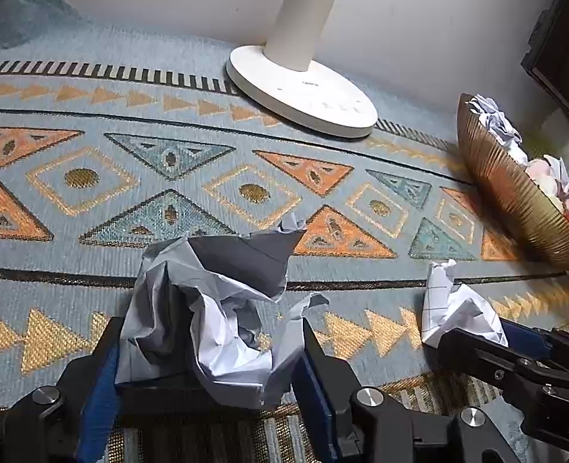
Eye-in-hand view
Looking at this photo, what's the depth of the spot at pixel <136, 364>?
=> It's 0.089 m away.
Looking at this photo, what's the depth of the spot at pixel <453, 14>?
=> It's 0.419 m away.
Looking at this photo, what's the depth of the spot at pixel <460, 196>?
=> It's 0.352 m away.
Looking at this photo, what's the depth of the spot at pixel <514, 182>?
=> It's 0.283 m away.
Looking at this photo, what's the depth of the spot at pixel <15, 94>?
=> It's 0.195 m away.
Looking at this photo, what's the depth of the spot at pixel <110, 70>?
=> It's 0.257 m away.
